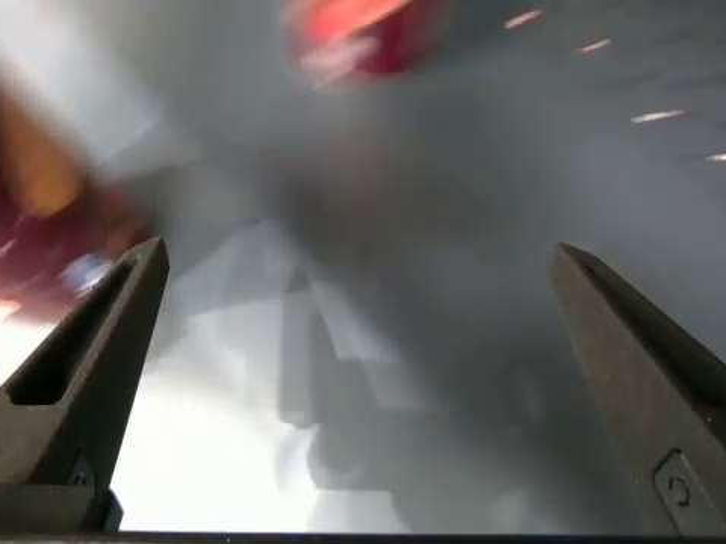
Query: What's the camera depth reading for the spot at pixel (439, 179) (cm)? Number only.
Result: 24.3
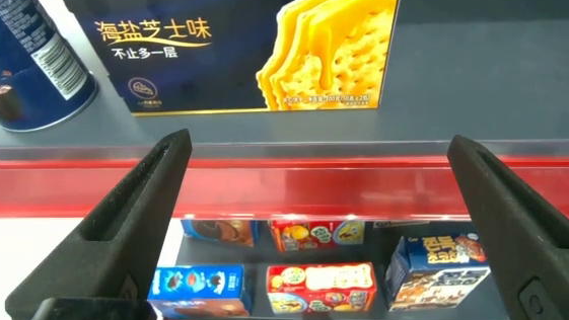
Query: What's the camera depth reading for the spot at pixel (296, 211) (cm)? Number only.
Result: 21.9
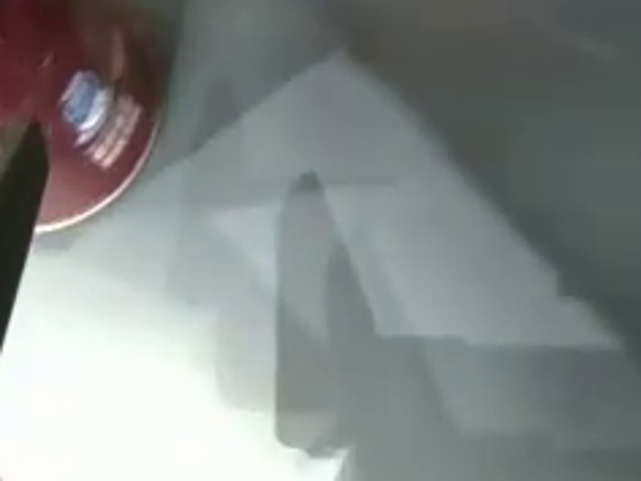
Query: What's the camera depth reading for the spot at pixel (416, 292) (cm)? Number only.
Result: 23.4
